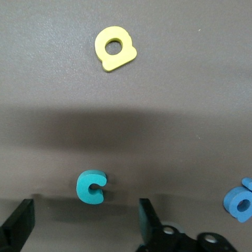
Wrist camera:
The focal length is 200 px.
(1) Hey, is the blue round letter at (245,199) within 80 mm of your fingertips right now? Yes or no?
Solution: no
